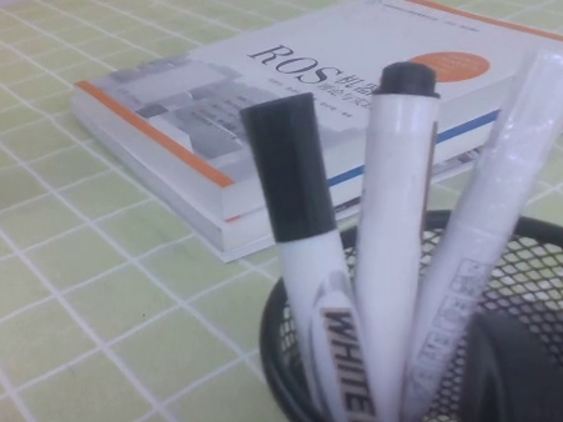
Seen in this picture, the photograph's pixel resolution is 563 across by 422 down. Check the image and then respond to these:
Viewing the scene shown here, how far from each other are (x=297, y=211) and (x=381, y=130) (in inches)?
1.17

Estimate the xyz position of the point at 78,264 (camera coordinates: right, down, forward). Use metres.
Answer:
(-0.100, 0.026, 0.367)

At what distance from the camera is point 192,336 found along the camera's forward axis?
315mm

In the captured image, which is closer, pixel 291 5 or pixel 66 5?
pixel 291 5

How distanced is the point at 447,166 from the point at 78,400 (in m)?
0.236

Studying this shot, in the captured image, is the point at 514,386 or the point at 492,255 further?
the point at 492,255

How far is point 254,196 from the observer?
0.359m

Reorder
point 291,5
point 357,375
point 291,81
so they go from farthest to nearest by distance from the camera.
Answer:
1. point 291,5
2. point 291,81
3. point 357,375

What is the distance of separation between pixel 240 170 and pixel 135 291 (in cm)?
7.6

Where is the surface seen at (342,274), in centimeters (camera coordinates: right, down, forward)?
(1.3, 1.4, 16.6)

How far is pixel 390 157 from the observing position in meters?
0.175

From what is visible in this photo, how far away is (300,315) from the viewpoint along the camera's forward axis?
0.550ft

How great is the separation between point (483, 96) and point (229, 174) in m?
0.161

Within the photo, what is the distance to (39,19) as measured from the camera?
734 millimetres

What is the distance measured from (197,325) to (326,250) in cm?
16.7

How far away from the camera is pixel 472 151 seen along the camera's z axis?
16.97 inches

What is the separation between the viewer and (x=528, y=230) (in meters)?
0.194

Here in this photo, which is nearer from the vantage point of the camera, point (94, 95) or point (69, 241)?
point (69, 241)

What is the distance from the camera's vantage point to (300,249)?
6.50 inches

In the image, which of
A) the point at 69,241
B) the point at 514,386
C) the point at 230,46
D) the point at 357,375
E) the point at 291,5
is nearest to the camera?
the point at 514,386

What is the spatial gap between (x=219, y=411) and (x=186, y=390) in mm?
18

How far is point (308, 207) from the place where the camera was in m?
0.164

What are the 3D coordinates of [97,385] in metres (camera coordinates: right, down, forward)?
(-0.072, 0.068, 0.293)
